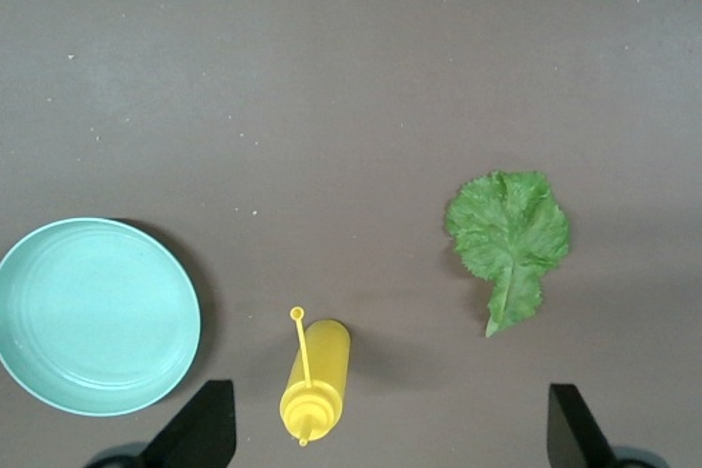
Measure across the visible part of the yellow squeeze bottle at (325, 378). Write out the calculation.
True size ≈ 4.6 cm
Endpoints: (290, 375), (346, 381)
Size in the image = √((346 - 290)² + (381 - 375)²) = 56 px
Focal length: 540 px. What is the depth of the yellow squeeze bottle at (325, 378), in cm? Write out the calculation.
Depth = focal length × true size / size in the image = 540 × 4.6 / 56 = 44.4 cm
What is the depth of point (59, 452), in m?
0.553
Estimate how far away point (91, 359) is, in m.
0.534
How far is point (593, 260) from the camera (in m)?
0.550
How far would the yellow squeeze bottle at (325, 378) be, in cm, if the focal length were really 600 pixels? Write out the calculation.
Depth = focal length × true size / size in the image = 600 × 4.6 / 56 = 49.3 cm
